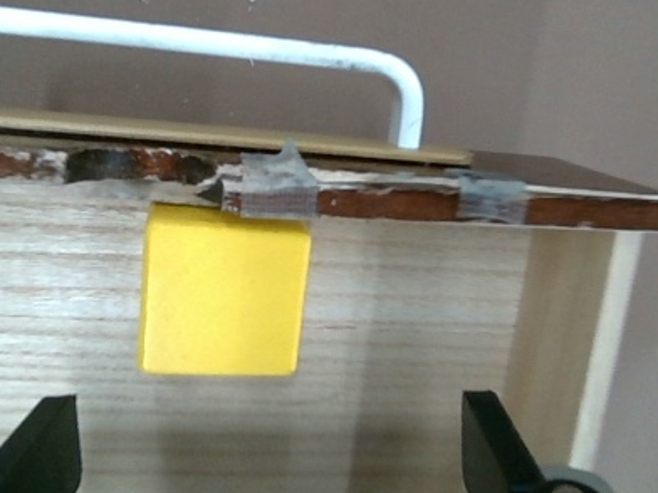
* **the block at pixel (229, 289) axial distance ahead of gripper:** 2.5cm
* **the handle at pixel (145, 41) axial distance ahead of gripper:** 3.6cm
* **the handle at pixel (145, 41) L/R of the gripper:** left
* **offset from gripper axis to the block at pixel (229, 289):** left 1.3cm, then up 2.3cm
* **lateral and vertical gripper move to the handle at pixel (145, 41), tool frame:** left 3.8cm, then up 9.3cm
